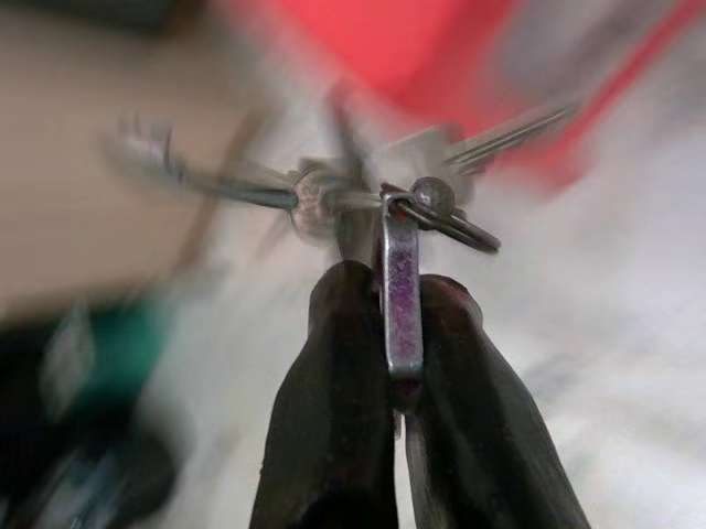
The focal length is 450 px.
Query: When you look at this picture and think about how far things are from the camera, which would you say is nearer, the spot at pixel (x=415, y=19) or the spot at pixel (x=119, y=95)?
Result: spot at pixel (x=415, y=19)
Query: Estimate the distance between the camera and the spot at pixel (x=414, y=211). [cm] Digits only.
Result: 8.0
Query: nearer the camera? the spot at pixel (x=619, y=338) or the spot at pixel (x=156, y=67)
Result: spot at pixel (x=619, y=338)
